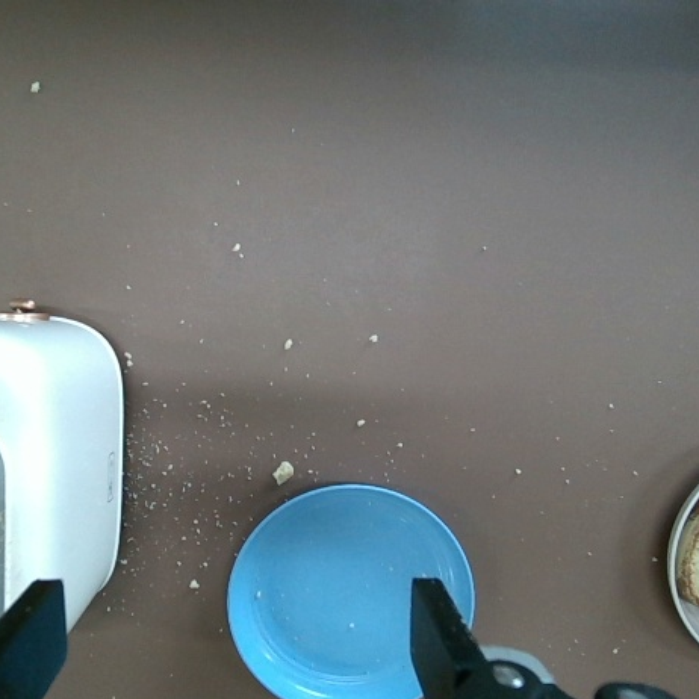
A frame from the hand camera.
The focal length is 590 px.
Operator: To centre the toaster, which direction would be productive to pan, right or left?
Robot: left
Operator: Would a gripper nudging the toaster straight to the image's closest side edge push it right or left?
Robot: left
